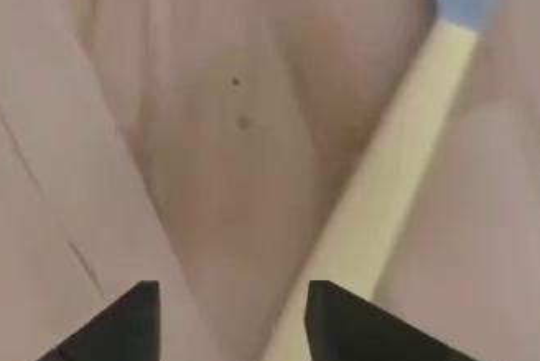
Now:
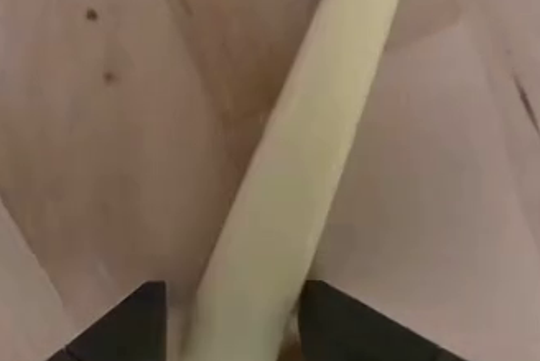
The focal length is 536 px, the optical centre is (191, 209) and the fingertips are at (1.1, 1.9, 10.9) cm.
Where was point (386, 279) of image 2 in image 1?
[439, 284]
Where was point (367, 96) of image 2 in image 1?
[431, 153]
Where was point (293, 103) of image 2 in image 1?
[376, 154]
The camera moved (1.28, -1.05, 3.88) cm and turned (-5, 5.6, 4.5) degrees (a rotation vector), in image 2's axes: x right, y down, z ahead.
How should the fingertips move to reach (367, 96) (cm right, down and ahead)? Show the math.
In image 1: (431, 153)
Lens distortion: small
Without the rotation = (431, 153) rotated by (5, -5.6, -4.5) degrees = (367, 92)
Shift in y = 92 − 96 = -4 px, too small to triangulate
Estimated depth ≈ 9.7 cm
Right of the camera = (x − centre x) × depth / focal length = (367 − 191) × 9.7 / 536 = 3.2 cm
Down from the camera = (y − centre y) × depth / focal length = (96 − 209) × 9.7 / 536 = -2.0 cm
From the fingertips = (right, down, depth) − fingertips = (3.2, -2.0, 9.7) − (1.1, 1.9, 10.9) = (2.1, -3.9, -1.2) cm
Between the fingers? no
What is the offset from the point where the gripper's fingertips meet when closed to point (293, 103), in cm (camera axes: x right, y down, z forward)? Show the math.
In image 1: (376, 154)
Lens distortion: small
Without the rotation = (376, 154) rotated by (5, -5.6, -4.5) degrees = (315, 96)
Shift in x = 315 − 293 = 22 px
Pixels from centre = 315 − 191 = 124 px
Depth = (focal length × move right − pixels from centre × move ahead) / shift = (536 × 1.28 − 124 × 3.88) / 22 = (686.08 − 481.12) / 22 = 204.96 / 22 = 9.3 cm
Right of the camera = (x − centre x) × depth / focal length = (293 − 191) × 9.3 / 536 = 1.8 cm
Down from the camera = (y − centre y) × depth / focal length = (103 − 209) × 9.3 / 536 = -1.8 cm
From the fingertips = (right, down, depth) − fingertips = (1.8, -1.8, 9.3) − (1.1, 1.9, 10.9) = (0.7, -3.7, -1.6) cm
Between the fingers? no
